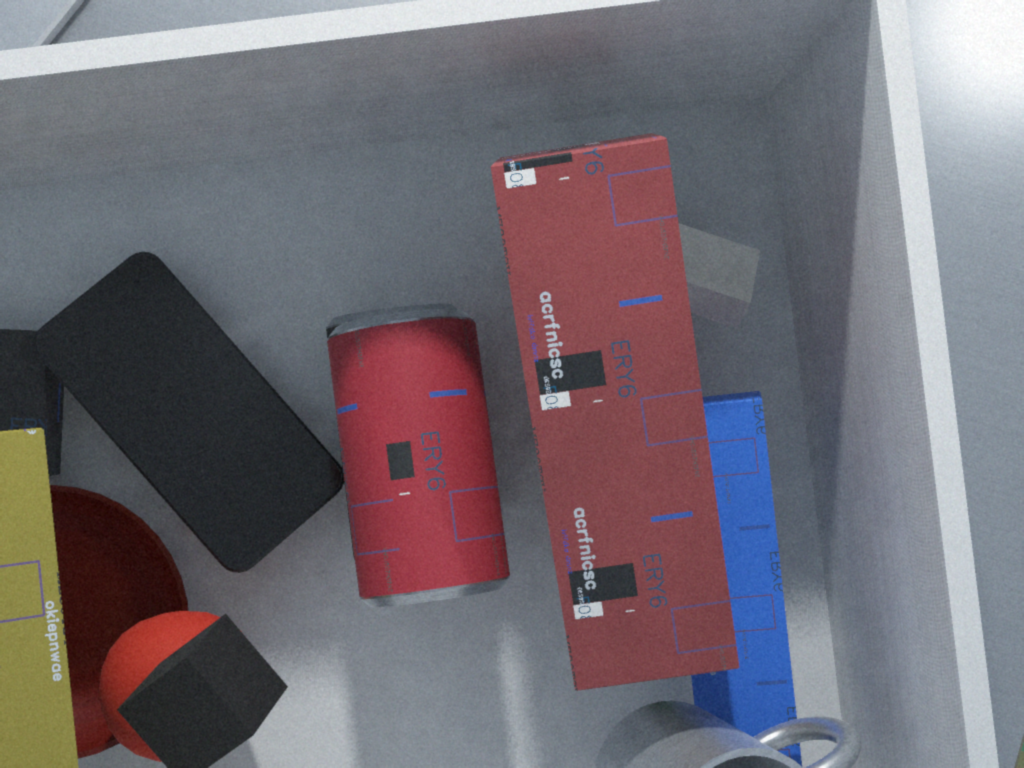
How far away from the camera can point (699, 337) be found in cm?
72.9

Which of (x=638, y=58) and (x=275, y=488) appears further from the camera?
(x=275, y=488)

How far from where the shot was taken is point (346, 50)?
1.739ft

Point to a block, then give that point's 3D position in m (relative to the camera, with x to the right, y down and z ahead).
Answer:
(204, 698), at (-0.125, 0.128, 0.581)

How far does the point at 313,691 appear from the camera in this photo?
2.389 feet

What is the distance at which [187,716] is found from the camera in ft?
1.919

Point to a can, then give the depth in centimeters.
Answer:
(417, 457), 59.2 centimeters

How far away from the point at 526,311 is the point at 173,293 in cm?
23.5

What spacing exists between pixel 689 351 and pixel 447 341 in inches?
4.42

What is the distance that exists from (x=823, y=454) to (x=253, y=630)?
0.301 m

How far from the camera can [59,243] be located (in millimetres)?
729

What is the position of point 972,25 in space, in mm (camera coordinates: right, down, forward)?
(237, -184, 732)

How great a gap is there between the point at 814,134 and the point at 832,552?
0.207 m

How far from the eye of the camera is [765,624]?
2.092ft

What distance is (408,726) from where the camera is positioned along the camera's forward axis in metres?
0.728

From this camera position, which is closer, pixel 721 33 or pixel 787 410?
pixel 721 33

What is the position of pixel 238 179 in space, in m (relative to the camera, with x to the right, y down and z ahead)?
(-0.140, -0.105, 0.729)

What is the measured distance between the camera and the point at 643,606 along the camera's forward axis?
1.854ft

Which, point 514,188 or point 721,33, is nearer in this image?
point 514,188
